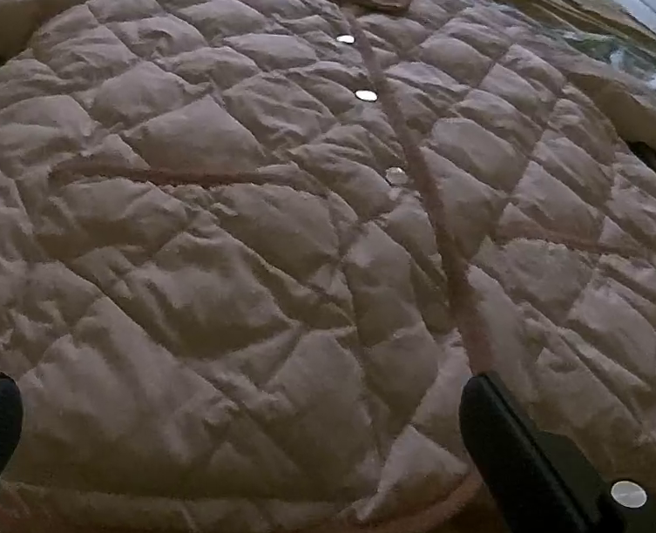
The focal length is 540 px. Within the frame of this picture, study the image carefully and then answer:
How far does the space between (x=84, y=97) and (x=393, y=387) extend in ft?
0.808

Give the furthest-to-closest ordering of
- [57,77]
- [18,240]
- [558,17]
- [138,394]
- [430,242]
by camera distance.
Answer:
[558,17]
[57,77]
[430,242]
[18,240]
[138,394]

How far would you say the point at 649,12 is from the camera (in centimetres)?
152.5

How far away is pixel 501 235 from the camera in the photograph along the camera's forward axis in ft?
0.971

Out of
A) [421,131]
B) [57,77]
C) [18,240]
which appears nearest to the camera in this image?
[18,240]

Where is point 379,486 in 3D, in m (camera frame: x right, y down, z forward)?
(0.021, 0.079, 0.183)

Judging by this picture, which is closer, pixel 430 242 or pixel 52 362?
pixel 52 362

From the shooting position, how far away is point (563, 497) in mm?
77

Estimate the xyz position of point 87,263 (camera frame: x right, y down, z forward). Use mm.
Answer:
(-100, -1, 210)

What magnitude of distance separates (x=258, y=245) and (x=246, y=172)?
0.179ft

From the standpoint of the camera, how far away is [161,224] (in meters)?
0.232

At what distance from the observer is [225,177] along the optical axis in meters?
0.266

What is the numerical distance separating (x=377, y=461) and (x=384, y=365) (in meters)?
0.041

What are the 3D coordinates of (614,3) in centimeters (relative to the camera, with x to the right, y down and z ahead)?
(65.0, -54.3, 94.7)

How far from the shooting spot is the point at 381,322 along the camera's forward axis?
0.751ft

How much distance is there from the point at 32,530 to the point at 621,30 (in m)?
1.060

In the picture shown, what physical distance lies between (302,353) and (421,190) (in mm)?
140

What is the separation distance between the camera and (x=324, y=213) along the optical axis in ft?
0.874

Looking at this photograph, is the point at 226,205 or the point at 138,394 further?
the point at 226,205

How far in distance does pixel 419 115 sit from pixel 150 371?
0.272 metres

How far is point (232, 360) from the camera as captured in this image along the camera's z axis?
0.196m

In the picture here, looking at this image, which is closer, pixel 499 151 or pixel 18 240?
pixel 18 240

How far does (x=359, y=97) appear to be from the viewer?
0.370 metres
